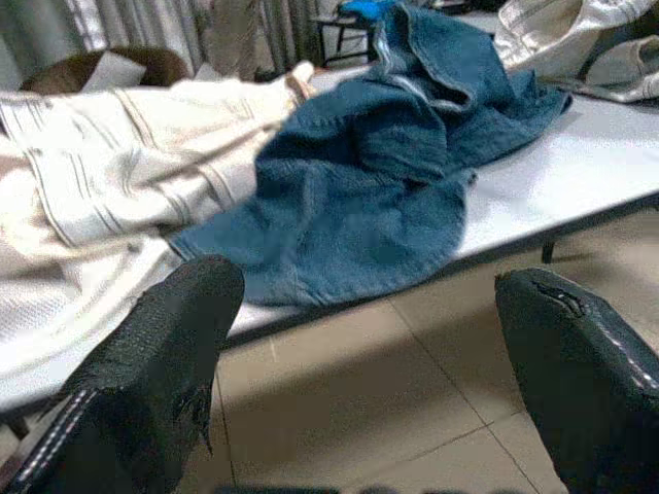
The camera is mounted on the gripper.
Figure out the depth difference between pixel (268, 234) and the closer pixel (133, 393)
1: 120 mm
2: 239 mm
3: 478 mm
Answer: 2
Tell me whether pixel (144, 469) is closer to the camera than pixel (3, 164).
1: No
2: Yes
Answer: 2
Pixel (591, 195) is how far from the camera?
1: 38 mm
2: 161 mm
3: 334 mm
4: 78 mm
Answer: 3
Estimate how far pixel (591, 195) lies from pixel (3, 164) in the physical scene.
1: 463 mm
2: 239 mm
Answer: 1
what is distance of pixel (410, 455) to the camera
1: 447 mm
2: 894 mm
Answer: 2
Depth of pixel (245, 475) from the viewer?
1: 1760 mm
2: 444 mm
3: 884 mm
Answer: 3
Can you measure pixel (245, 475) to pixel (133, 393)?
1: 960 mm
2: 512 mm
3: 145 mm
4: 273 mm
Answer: 1
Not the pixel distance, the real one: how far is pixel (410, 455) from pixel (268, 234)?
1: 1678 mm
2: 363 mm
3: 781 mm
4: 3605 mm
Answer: 3
